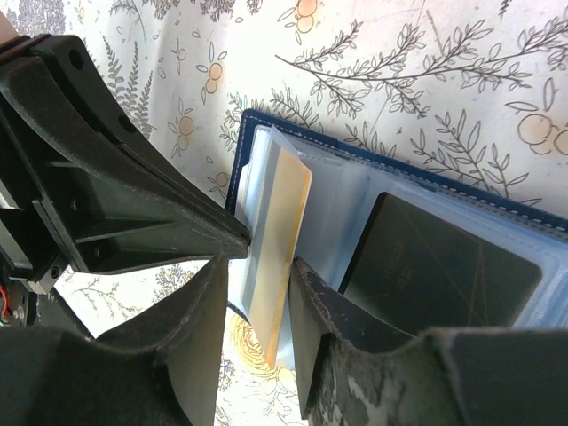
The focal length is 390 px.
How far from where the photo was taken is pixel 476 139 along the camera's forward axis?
13.7cm

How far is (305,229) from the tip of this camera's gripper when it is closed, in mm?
24

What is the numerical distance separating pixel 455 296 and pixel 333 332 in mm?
68

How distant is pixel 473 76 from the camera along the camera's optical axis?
136 millimetres

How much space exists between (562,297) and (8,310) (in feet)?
1.588

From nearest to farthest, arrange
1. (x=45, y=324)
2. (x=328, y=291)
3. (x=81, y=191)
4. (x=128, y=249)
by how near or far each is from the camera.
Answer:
(x=328, y=291) < (x=81, y=191) < (x=128, y=249) < (x=45, y=324)

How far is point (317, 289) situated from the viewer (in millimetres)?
106

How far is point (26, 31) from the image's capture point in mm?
350

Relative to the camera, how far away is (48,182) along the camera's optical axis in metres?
0.150

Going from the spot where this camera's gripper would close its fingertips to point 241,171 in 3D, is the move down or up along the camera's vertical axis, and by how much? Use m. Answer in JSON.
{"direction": "up", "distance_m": 0.040}

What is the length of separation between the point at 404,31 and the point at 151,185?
0.388ft

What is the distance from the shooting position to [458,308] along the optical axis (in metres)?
0.125

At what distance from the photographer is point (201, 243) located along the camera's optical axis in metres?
0.183

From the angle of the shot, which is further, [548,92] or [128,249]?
[128,249]

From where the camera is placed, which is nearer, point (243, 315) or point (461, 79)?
point (461, 79)

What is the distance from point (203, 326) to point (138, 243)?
11.3cm

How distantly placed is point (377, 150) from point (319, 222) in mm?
37

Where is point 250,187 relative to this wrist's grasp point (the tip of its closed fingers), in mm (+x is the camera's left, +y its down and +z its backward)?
(6, -32, -35)

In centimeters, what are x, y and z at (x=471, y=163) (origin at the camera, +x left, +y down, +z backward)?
(-6.5, -1.7, -13.8)

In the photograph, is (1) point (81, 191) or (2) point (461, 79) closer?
(2) point (461, 79)

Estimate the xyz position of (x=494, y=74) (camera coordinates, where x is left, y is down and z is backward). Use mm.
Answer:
(-70, -46, -132)

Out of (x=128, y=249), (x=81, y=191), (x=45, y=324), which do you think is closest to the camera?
(x=81, y=191)

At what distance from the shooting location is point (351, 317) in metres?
0.086

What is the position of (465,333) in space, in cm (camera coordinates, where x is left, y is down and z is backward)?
(-1.6, 1.1, -3.5)

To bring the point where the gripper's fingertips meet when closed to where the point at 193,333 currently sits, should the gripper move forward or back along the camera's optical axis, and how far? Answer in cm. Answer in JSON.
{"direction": "back", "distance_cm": 7.2}

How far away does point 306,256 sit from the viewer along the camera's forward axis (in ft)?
0.519

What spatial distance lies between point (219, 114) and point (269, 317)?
11.0cm
